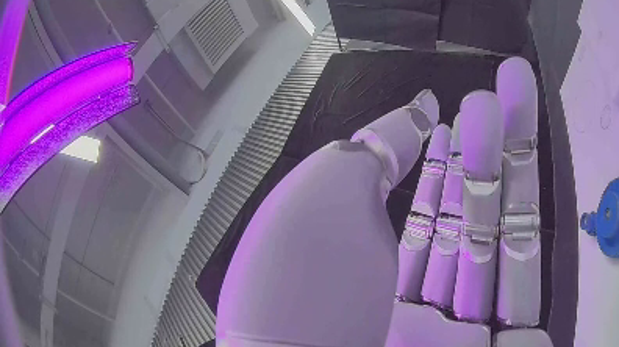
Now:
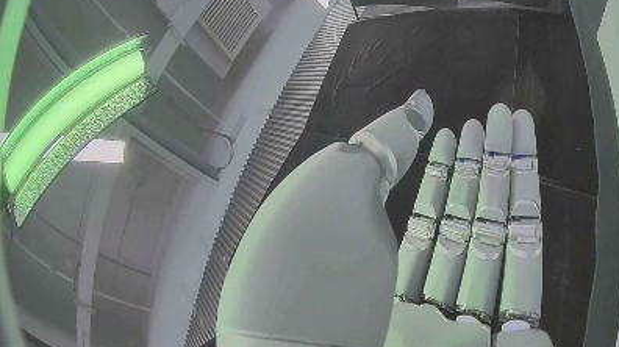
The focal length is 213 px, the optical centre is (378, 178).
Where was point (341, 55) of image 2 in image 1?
[323, 83]
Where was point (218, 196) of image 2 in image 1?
[187, 211]
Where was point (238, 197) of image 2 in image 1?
[208, 215]
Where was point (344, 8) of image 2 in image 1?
[328, 38]
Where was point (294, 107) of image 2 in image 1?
[272, 129]
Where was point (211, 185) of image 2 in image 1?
[182, 198]
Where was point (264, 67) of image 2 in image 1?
[245, 86]
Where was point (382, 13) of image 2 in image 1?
[364, 48]
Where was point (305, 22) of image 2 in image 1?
[289, 46]
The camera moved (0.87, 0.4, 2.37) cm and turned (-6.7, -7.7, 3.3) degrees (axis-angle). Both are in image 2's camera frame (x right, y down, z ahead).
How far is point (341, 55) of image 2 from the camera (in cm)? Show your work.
Match in image 1: (323, 83)
Lens distortion: too large to triangulate
Depth by eye ~ 121.1 cm
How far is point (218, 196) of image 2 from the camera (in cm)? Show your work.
Match in image 1: (187, 211)
Lens distortion: too large to triangulate
Depth by eye ~ 108.9 cm
